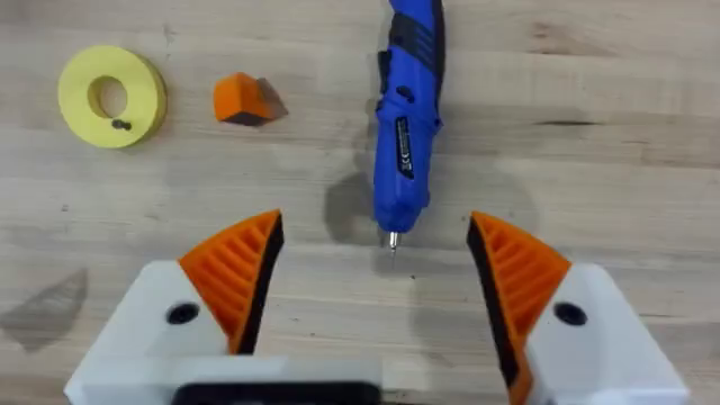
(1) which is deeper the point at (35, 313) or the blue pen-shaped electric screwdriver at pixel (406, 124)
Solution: the point at (35, 313)
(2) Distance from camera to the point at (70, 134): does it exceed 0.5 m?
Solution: no
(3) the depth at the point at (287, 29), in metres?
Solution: 0.363 m
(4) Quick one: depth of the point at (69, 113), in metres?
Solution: 0.362 m
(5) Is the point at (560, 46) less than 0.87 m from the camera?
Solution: yes
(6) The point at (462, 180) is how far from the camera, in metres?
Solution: 0.375 m
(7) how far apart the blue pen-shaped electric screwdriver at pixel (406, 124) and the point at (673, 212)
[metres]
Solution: 0.261 m
